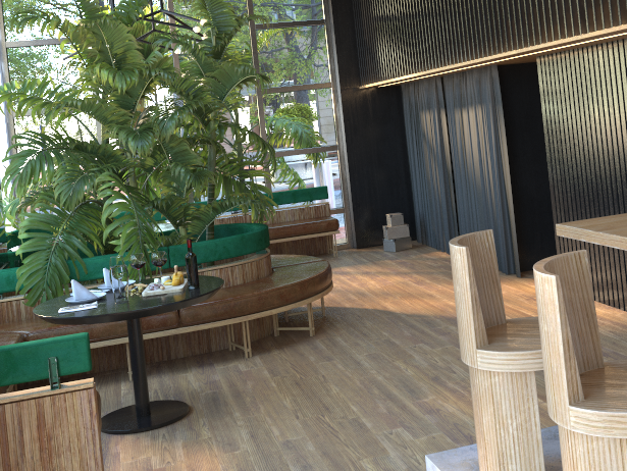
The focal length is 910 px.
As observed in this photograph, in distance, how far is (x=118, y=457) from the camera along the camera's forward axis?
16.9 ft

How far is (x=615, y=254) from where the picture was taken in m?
6.77

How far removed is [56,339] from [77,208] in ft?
10.7

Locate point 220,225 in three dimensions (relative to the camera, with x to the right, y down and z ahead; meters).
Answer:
(-0.81, -0.10, 8.23)

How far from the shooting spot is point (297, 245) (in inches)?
454

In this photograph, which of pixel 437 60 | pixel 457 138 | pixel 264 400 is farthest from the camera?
pixel 457 138

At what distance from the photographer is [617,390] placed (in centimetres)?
289

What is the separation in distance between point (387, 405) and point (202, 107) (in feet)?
9.89

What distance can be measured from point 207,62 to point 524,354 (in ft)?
16.0

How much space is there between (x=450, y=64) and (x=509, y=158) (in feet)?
3.67

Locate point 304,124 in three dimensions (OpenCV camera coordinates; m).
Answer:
(-0.12, -1.41, 11.58)

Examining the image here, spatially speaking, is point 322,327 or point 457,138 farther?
point 457,138

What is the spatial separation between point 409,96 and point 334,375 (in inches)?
225

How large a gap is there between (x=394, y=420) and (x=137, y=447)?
141cm

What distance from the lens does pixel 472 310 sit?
3.58m

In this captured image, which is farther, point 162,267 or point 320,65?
point 320,65

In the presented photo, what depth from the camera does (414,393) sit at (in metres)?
5.53

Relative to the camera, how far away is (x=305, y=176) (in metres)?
11.6

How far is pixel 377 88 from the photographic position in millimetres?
11483

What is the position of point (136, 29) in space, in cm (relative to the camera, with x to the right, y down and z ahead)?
(-216, -251, 1105)

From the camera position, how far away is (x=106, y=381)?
22.2 feet

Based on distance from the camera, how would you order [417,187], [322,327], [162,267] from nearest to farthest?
[162,267] < [322,327] < [417,187]

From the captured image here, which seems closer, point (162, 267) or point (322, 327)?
point (162, 267)
